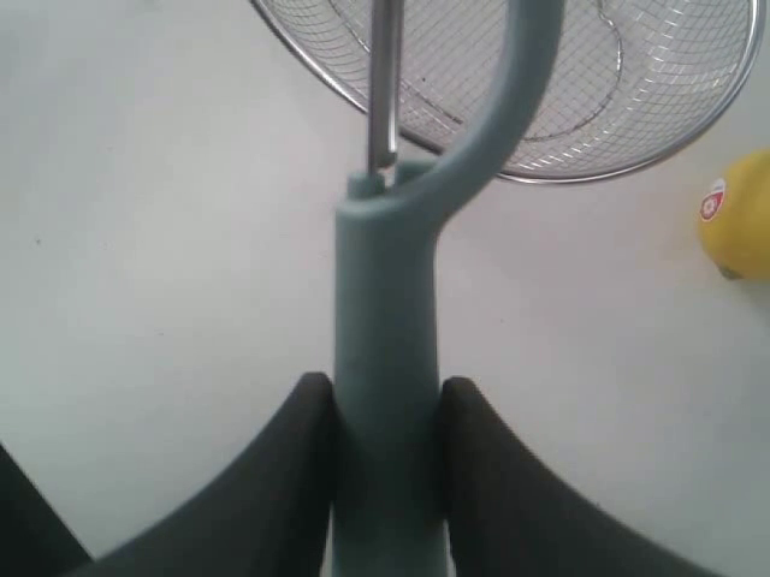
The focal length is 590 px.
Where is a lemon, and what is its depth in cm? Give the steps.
Pixel: (734, 216)
Edges: (733, 162), (733, 277)
Size in the image = 277 - 162 = 115 px
Physical size ≈ 5.6 cm
Depth = focal length * physical size / size in the image = 590 * 5.6 / 115 = 28.7 cm
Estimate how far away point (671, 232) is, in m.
0.32
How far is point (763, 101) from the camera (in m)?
0.34
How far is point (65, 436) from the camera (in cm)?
32.3
